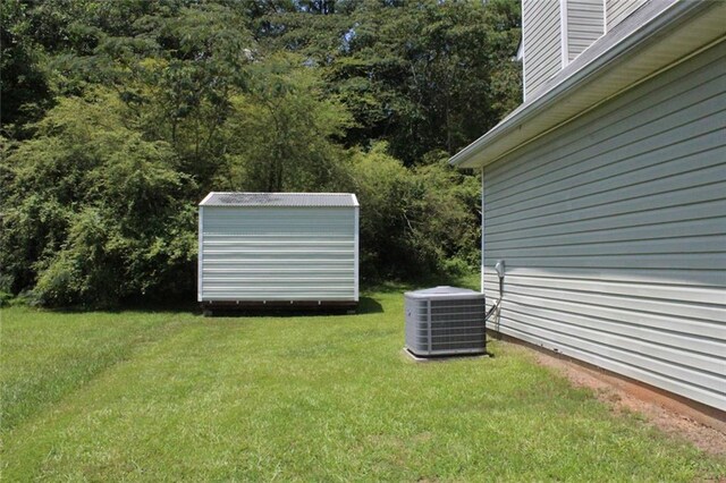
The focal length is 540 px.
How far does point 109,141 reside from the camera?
497 inches

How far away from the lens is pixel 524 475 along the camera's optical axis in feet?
9.51

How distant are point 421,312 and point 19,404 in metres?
3.81

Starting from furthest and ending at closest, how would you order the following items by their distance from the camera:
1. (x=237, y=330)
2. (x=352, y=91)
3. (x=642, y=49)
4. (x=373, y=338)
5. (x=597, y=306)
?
(x=352, y=91) > (x=237, y=330) > (x=373, y=338) > (x=597, y=306) > (x=642, y=49)

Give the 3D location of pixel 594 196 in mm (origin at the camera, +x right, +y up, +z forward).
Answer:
(2152, 416, 5039)

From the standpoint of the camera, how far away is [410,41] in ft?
78.7

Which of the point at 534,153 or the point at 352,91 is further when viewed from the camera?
the point at 352,91

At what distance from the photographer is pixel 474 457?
3.16 m

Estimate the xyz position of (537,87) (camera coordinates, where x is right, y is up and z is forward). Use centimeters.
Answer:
(266, 235, 830)

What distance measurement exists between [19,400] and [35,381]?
732mm

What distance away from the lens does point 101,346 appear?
24.6 ft

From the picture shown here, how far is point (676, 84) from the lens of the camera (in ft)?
12.6

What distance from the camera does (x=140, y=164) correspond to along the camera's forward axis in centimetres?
1215

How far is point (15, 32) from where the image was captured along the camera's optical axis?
55.0ft

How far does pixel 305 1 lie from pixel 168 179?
61.9 ft

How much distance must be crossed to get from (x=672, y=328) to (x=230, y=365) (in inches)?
170

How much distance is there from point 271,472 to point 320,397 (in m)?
1.47

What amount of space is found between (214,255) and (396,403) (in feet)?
25.1

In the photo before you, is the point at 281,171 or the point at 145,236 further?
the point at 281,171

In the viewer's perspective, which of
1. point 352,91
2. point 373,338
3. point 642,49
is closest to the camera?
point 642,49

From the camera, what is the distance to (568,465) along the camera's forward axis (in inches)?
118

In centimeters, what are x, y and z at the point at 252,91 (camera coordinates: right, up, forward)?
(-295, 401, 1449)

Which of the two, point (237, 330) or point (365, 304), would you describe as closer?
point (237, 330)
